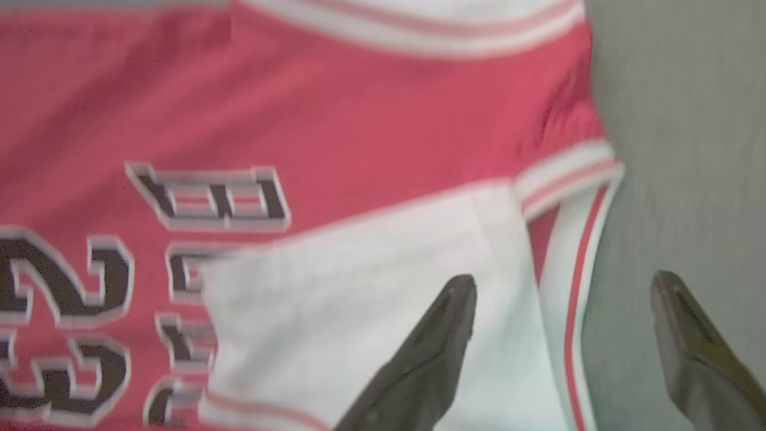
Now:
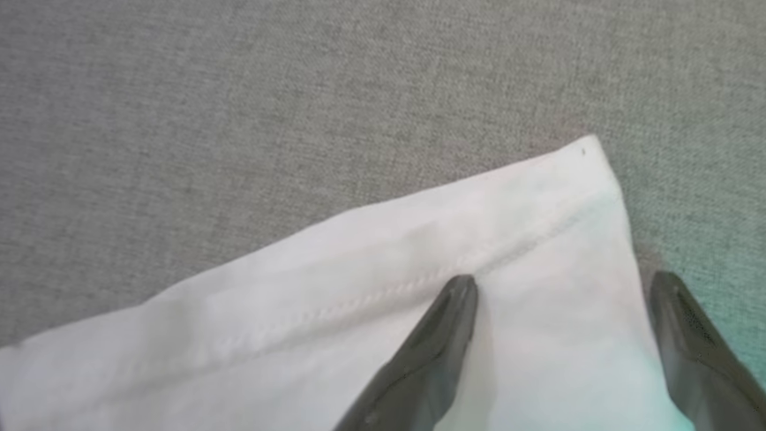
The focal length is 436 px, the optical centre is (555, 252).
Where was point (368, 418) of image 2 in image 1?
on the gripper
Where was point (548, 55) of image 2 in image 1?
out of view
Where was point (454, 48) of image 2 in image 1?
out of view
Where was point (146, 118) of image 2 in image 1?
out of view
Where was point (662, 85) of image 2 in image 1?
out of view
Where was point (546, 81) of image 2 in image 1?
out of view
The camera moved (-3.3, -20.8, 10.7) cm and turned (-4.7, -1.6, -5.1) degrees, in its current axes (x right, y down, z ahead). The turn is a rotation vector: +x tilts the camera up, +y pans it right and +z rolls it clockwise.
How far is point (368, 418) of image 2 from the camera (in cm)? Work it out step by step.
Match in image 1: it moves with the camera, so can't triangulate
Depth by eye ≈ 6.9 cm
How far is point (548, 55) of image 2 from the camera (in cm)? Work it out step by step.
Match in image 1: out of view, so can't triangulate
Depth by eye ≈ 11.5 cm
